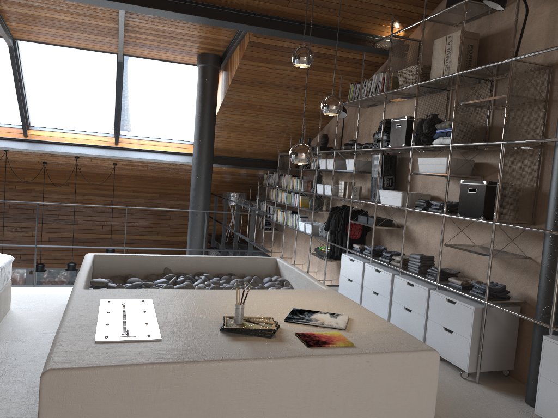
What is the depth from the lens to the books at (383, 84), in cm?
525.7
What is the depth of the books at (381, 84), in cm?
533.0
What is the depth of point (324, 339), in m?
2.481
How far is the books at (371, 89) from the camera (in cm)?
553.6
